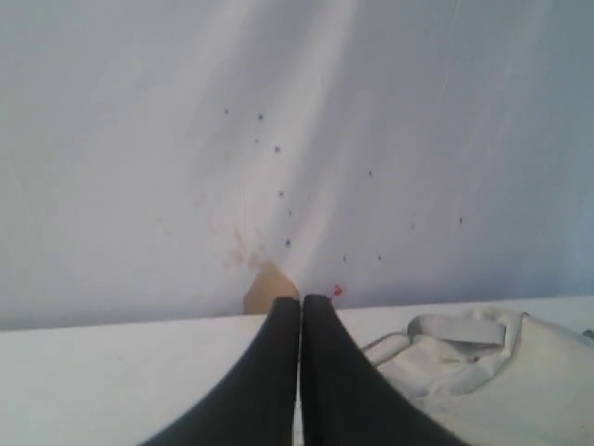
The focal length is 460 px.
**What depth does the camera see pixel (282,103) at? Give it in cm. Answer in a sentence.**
In this image, the depth of pixel (282,103) is roughly 78.8 cm.

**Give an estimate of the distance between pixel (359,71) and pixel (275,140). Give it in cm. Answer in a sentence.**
The 3D distance between pixel (359,71) and pixel (275,140) comes to 18.7 cm.

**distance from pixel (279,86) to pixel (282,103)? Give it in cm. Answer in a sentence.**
From pixel (279,86) to pixel (282,103) it is 2.9 cm.

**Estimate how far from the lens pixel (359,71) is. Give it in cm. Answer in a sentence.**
Pixel (359,71) appears at a camera distance of 77.4 cm.

